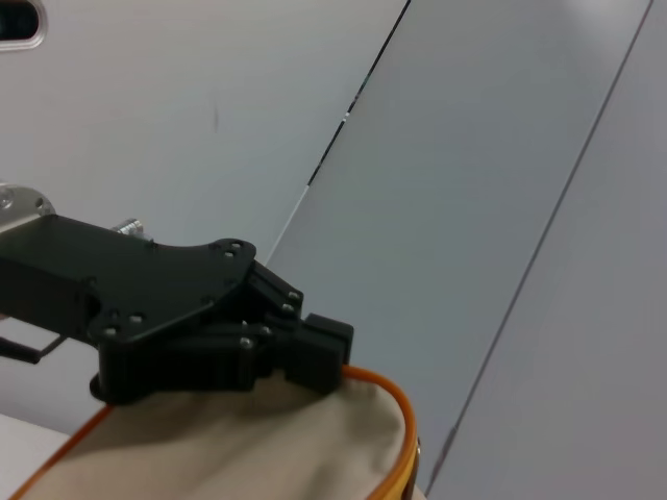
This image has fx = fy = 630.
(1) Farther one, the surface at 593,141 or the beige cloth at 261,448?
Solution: the surface at 593,141
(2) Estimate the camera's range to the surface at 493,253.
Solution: about 65.4 centimeters
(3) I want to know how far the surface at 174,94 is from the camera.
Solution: about 80.5 centimeters
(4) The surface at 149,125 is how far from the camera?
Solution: about 79.3 centimeters
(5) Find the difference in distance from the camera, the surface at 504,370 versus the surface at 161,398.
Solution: about 37.8 centimeters
